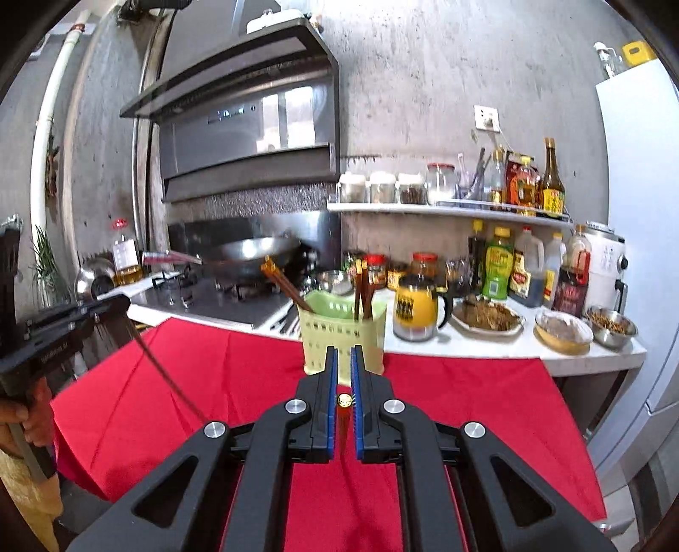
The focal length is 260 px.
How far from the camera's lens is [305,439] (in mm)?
66

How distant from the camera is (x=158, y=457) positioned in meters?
0.247

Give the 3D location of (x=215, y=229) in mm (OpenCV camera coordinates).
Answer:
(-566, -268, 1045)

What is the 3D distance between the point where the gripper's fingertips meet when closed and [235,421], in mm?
318

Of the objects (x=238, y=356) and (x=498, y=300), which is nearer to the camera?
(x=238, y=356)

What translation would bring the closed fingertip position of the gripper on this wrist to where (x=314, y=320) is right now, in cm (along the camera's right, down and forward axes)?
(-4.7, 1.3, 28.9)

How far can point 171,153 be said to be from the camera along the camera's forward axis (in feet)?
2.966

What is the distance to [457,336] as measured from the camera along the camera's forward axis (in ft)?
1.888

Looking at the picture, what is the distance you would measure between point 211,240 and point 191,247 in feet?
0.518

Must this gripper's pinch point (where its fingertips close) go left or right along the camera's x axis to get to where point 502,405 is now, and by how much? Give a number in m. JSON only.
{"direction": "right", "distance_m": 0.264}

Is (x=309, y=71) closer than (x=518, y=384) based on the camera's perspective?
No

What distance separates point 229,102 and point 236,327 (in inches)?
33.93

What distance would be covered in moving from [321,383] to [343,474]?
260 mm

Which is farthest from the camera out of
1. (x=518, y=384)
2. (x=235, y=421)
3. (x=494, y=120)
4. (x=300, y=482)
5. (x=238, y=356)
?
(x=494, y=120)

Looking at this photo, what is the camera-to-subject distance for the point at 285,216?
94.6 cm

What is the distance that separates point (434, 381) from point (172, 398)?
475 mm

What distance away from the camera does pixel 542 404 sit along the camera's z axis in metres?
0.320

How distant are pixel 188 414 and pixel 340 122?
93.1 cm

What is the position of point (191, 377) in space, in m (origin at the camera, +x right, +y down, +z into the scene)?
(-0.299, 0.172, 0.434)

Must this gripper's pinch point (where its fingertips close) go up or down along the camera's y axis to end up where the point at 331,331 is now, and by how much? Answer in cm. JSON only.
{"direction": "down", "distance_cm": 2.8}

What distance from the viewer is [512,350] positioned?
49.2 centimetres

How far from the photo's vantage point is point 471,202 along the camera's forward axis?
26.00 inches

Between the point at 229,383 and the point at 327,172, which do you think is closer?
the point at 229,383

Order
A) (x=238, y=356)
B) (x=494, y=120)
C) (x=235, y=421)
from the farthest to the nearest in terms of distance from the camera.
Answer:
(x=494, y=120) > (x=238, y=356) > (x=235, y=421)

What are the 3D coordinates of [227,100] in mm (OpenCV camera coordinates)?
(-456, -752, 759)

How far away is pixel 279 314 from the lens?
0.717 meters

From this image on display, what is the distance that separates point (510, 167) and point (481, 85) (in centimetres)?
32.1
